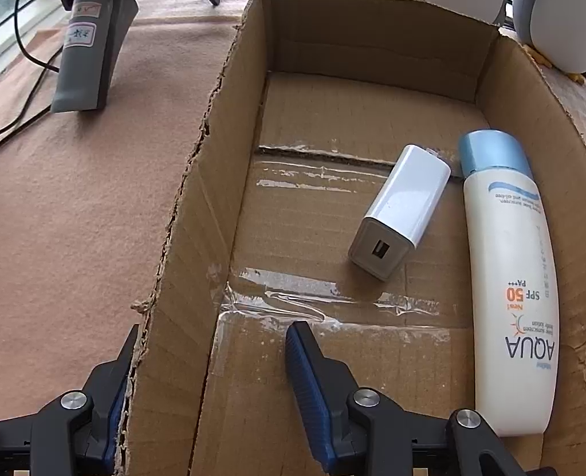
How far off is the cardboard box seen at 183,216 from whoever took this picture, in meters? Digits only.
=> 0.089
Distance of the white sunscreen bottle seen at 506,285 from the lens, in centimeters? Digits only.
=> 11.9
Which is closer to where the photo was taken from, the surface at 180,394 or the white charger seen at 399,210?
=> surface at 180,394
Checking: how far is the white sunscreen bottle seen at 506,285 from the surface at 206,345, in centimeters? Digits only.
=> 11.6
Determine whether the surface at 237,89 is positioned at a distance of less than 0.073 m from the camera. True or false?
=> false
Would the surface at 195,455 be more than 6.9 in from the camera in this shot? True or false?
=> false
